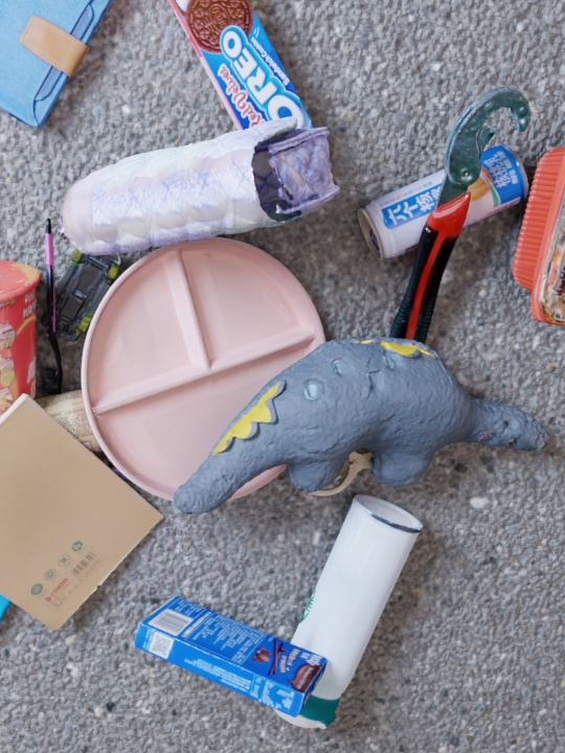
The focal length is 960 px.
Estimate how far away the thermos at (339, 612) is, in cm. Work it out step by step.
Edges: (392, 503), (290, 723)
True span across the view ≈ 22.7 cm
Span in pixels = √((392 − 290)² + (723 − 503)²) = 242 px
Depth = focal length × true span ÷ span in pixels = 960 × 22.7 ÷ 242 = 90.0 cm
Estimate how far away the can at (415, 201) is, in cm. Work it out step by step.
Edges: (364, 237), (522, 167)
True span across the view ≈ 14.9 cm
Span in pixels = √((522 − 364)² + (237 − 167)²) = 173 px
Depth = focal length × true span ÷ span in pixels = 960 × 14.9 ÷ 173 = 82.7 cm
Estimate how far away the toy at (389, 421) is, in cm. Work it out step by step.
Edges: (174, 492), (547, 440)
True span across the view ≈ 32.2 cm
Span in pixels = √((547 − 174)² + (492 − 440)²) = 377 px
Depth = focal length × true span ÷ span in pixels = 960 × 32.2 ÷ 377 = 82.0 cm
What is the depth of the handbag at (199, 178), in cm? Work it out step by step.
Edges: (60, 217), (331, 164)
True span across the view ≈ 21.4 cm
Span in pixels = √((331 − 60)² + (217 − 164)²) = 276 px
Depth = focal length × true span ÷ span in pixels = 960 × 21.4 ÷ 276 = 74.4 cm
